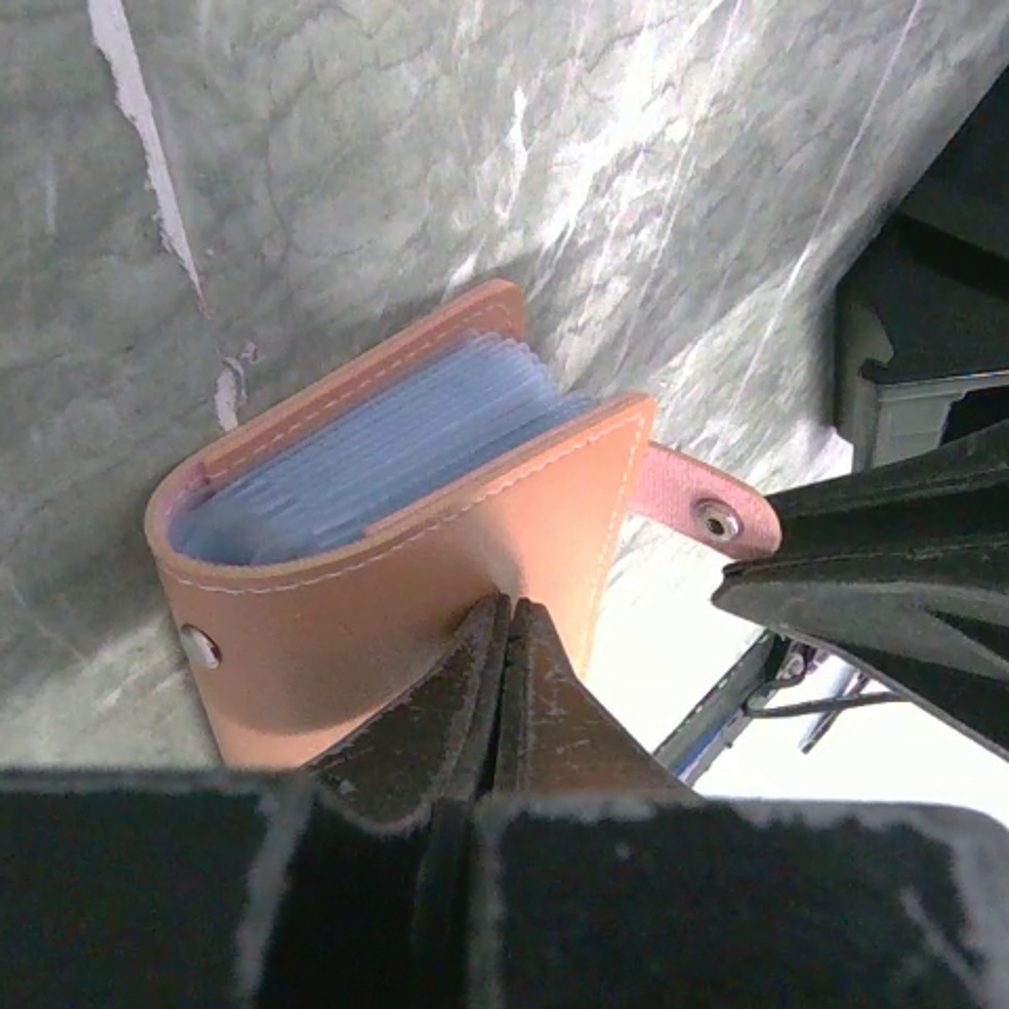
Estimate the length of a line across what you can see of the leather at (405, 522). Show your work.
Real size ≈ 7.6 cm
Endpoints: (170, 603), (647, 439)
Apparent size = sqrt((647 - 170)^2 + (603 - 439)^2) = 504 px
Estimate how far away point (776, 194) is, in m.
0.205
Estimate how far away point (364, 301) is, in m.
0.126
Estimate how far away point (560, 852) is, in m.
0.032
